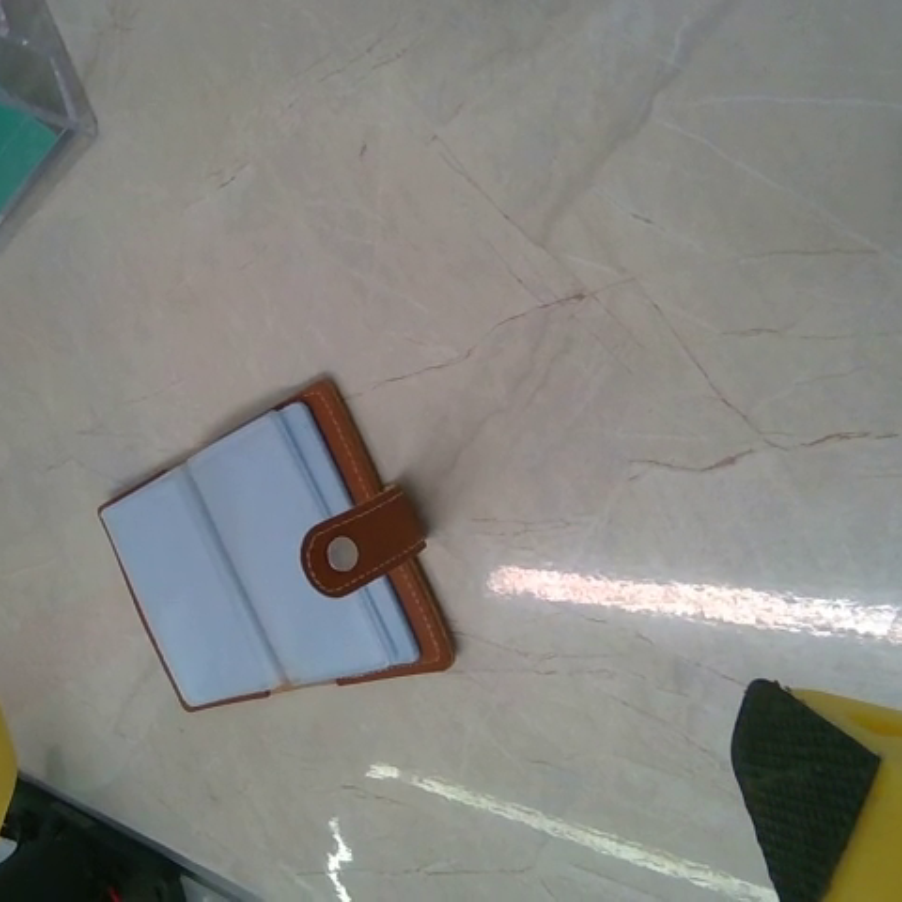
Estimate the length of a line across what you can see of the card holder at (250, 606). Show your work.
Real size ≈ 9.7 cm
Edge pixels: (220, 440), (332, 680)
Apparent size = √((332 − 220)² + (680 − 440)²) = 265 px
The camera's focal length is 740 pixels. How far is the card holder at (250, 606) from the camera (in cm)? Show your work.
Distance from the camera = focal length × real size ÷ apparent size = 740 × 9.7 ÷ 265 = 27.1 cm
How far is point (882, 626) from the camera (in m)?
0.167
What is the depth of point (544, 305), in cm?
19.2
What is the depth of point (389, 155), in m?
0.206
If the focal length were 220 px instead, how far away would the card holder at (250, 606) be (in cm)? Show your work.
Distance from the camera = focal length × real size ÷ apparent size = 220 × 9.7 ÷ 265 = 8.1 cm
